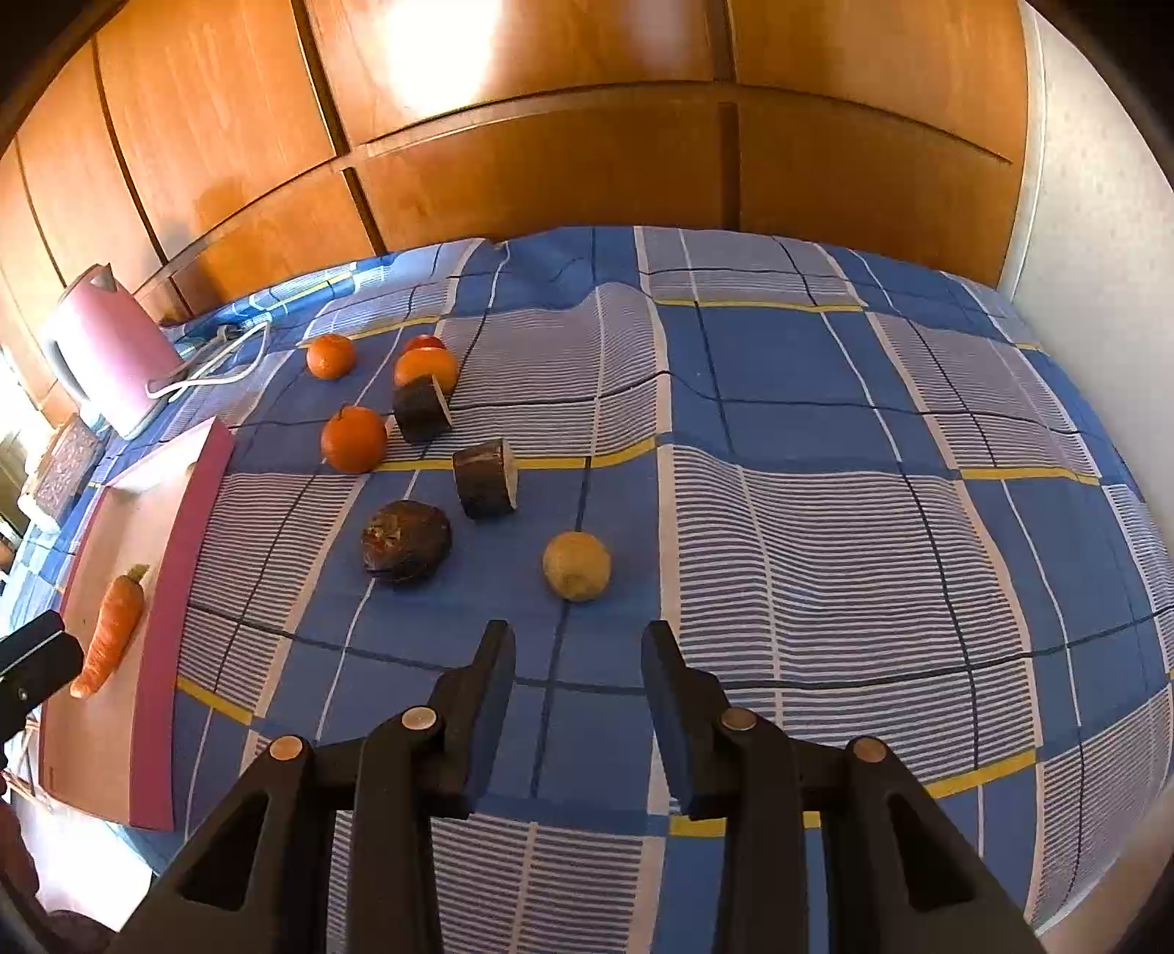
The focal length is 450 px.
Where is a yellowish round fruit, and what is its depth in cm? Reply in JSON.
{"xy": [577, 564], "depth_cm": 16.3}
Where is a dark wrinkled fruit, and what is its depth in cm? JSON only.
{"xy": [403, 542], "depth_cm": 17.7}
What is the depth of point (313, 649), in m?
0.172
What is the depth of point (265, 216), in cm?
36.3
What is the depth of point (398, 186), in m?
0.360
